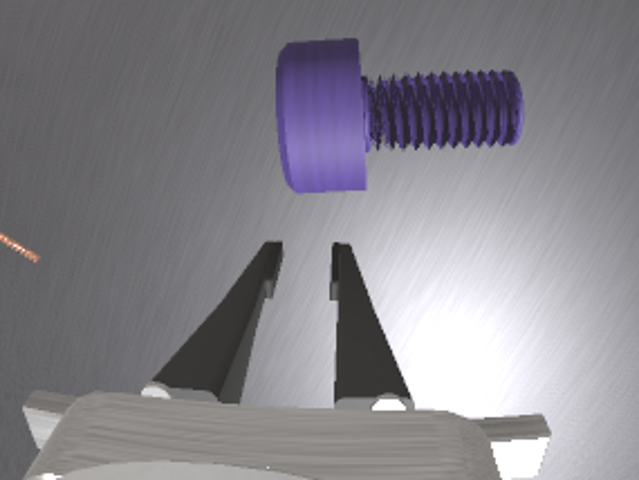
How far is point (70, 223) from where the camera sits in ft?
0.547

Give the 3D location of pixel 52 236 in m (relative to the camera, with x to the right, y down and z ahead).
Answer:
(-0.091, 0.000, 0.169)

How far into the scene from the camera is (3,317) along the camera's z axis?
18.4cm

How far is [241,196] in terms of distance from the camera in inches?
6.30

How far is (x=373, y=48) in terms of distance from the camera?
0.142m

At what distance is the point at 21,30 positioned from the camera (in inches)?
5.65

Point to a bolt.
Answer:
(400, 111)

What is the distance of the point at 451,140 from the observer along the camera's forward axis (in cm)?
12.7

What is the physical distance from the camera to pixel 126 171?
0.159 metres

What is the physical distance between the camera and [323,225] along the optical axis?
0.532ft
